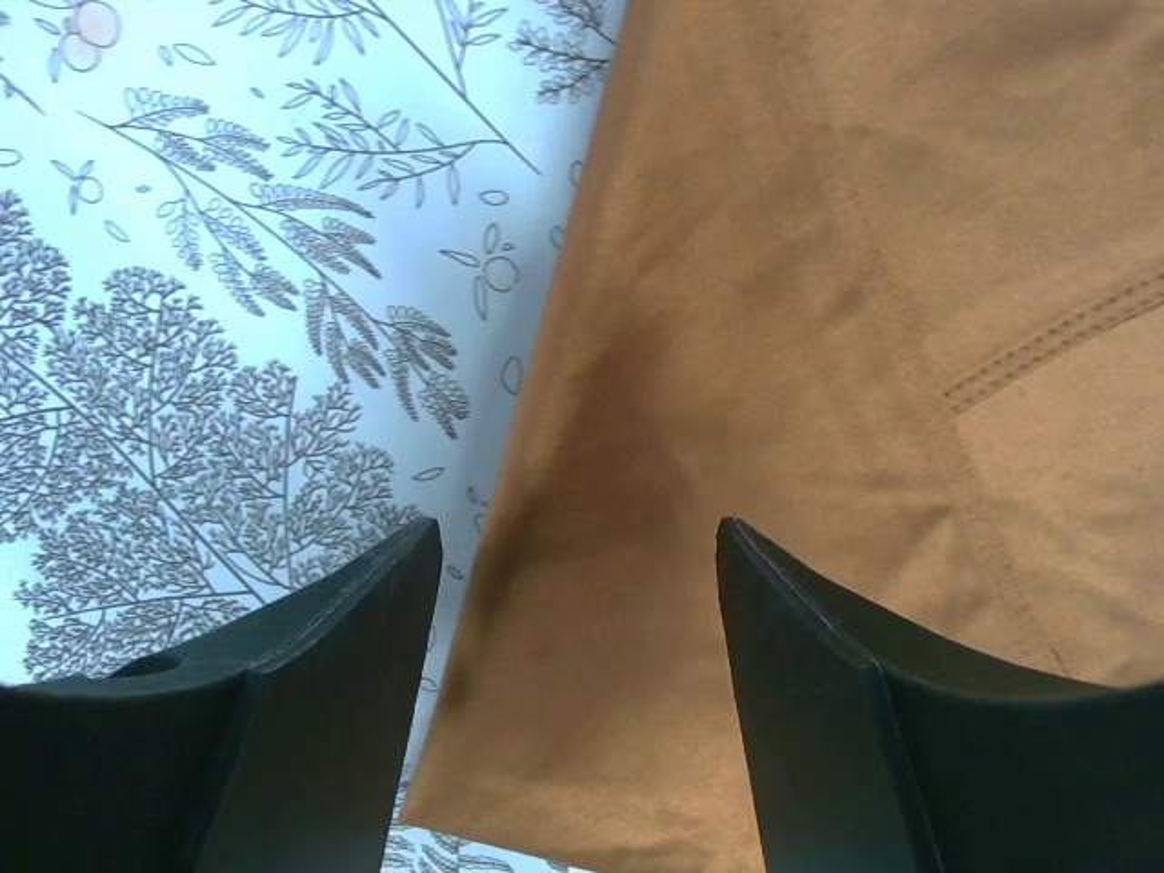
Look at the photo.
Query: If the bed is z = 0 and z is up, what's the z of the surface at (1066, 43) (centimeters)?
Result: Roughly 1.7 cm
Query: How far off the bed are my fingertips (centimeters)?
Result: Roughly 2.9 cm
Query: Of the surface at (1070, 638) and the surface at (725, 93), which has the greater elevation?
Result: The surface at (725, 93)
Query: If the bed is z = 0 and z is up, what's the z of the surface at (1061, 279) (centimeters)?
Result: Roughly 0.0 cm
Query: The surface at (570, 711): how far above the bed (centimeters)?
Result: Roughly 1.5 cm
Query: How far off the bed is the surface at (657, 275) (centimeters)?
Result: Roughly 2.0 cm
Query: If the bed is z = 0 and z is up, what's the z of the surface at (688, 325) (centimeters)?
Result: Roughly 1.5 cm
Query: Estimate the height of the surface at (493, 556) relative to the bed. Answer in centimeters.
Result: Roughly 1.7 cm
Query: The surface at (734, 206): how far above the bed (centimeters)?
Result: Roughly 1.6 cm
